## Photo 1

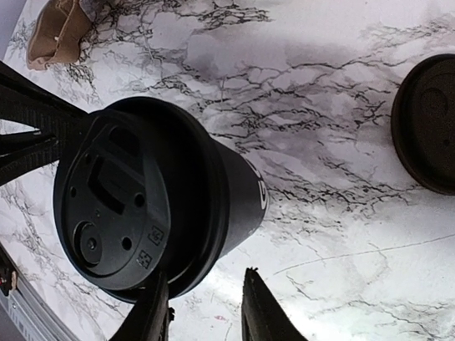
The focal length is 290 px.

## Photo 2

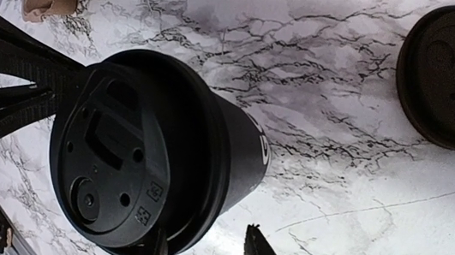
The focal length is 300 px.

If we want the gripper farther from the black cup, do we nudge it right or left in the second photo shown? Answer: Right.
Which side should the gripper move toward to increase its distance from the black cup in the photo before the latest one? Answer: Right.
